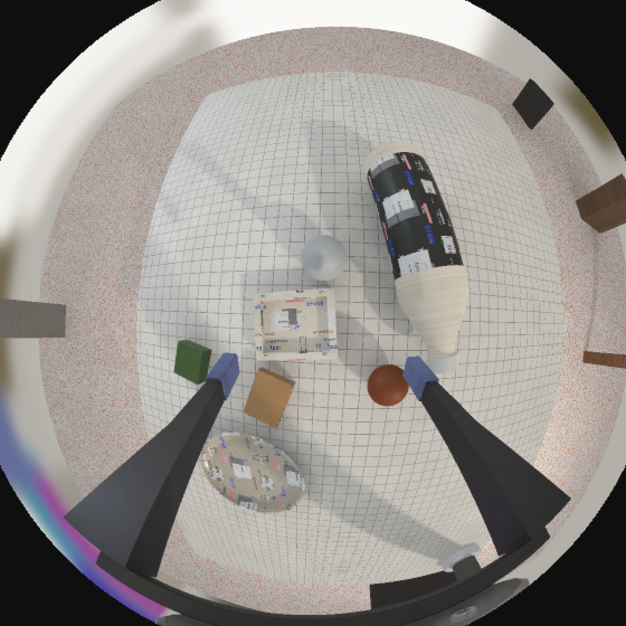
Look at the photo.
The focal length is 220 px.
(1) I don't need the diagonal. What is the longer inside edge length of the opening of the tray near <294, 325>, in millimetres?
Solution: 64 millimeters
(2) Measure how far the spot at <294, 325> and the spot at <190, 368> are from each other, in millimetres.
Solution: 126 millimeters
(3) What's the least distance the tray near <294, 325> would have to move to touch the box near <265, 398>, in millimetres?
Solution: 9 millimeters
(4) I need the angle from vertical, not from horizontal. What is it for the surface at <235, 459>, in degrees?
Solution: 90°
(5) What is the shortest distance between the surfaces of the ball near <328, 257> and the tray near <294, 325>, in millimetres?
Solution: 7 millimeters
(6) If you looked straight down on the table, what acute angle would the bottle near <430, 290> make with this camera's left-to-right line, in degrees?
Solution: 81°
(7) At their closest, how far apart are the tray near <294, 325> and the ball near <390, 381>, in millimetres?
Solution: 34 millimeters
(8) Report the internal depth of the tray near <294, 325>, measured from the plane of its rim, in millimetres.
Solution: 8 millimeters
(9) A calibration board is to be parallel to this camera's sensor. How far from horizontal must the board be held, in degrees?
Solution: 6°
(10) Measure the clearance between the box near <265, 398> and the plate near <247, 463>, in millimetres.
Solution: 21 millimeters
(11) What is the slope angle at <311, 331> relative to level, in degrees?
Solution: 0°
